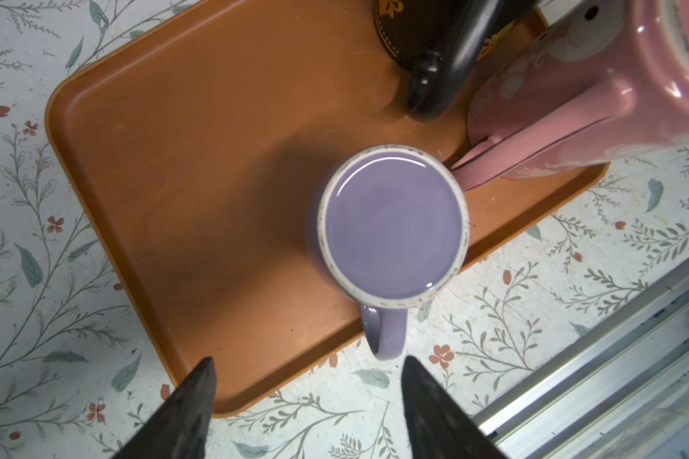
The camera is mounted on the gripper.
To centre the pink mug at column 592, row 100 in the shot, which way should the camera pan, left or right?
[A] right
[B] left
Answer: A
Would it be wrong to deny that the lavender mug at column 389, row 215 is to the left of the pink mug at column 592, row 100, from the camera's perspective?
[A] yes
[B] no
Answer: A
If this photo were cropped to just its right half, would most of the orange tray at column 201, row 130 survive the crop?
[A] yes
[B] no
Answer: B
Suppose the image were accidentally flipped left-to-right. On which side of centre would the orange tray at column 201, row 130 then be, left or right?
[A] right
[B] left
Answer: A
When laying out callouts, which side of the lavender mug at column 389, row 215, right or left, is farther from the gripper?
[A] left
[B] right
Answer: B
